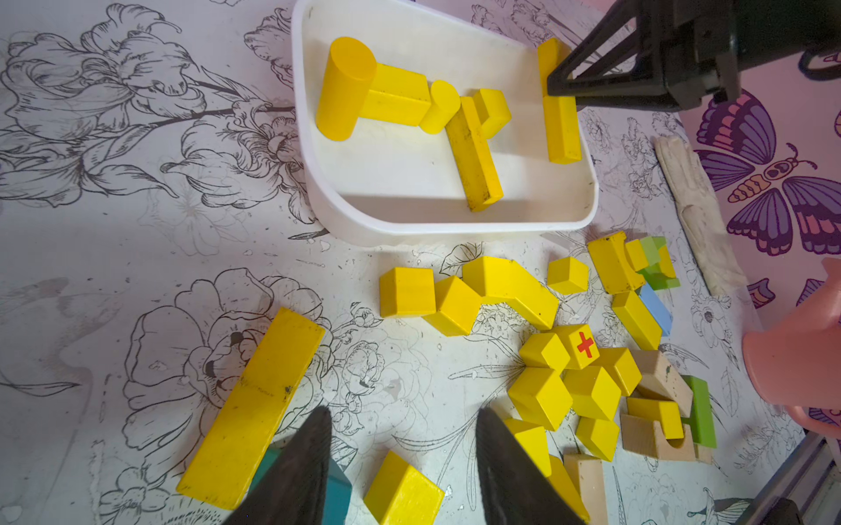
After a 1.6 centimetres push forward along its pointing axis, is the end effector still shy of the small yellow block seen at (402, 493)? yes
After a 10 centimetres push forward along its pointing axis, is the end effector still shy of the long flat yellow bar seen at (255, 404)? no
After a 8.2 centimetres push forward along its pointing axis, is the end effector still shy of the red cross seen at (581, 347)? yes
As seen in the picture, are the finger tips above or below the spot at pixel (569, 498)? above
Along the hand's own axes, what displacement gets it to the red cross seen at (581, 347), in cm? right by 14.9, down by 8.8, forward by 12.8
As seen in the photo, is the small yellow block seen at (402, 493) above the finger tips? no
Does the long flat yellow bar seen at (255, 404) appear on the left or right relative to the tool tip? left
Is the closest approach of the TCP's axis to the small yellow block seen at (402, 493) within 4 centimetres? no
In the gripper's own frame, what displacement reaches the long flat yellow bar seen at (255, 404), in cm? left by 8.0, down by 4.8, forward by 4.4
